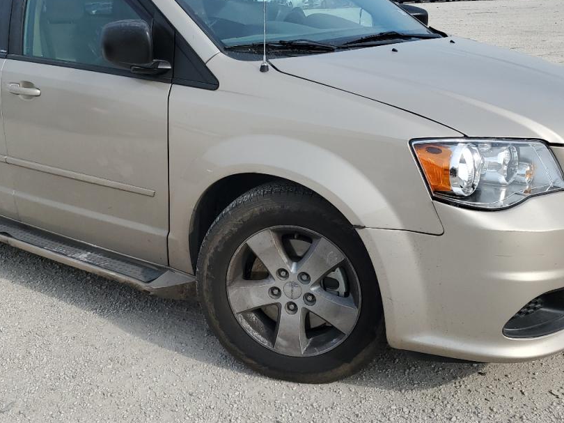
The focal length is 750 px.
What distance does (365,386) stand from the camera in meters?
3.04

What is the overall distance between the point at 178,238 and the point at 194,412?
76 cm

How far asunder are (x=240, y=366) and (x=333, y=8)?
1827mm

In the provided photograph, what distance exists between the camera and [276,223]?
2883 mm

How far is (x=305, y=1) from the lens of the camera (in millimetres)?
3684

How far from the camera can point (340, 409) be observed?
2886 millimetres

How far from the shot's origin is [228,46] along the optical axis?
123 inches

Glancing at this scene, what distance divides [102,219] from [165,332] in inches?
24.1

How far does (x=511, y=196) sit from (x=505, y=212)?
2.6 inches

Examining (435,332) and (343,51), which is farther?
(343,51)

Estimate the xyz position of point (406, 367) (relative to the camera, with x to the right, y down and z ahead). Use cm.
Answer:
(52, 65, 318)

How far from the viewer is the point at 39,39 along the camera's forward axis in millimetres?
3652

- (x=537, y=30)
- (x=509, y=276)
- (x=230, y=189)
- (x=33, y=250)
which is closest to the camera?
(x=509, y=276)

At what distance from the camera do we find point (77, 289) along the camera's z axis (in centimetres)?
402

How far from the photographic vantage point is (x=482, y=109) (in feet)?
8.72

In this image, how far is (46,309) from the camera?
3.79 m

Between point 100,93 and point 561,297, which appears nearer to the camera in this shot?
point 561,297

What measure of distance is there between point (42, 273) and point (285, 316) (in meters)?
1.87

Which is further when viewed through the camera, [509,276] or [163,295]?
[163,295]

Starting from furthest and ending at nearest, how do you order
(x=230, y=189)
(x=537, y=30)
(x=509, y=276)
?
(x=537, y=30) > (x=230, y=189) > (x=509, y=276)

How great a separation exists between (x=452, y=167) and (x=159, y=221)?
137 centimetres

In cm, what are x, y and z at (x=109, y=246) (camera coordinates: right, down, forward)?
(-83, 17, 358)

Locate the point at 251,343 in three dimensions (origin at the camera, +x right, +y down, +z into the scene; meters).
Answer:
(-0.13, 0.54, 3.08)
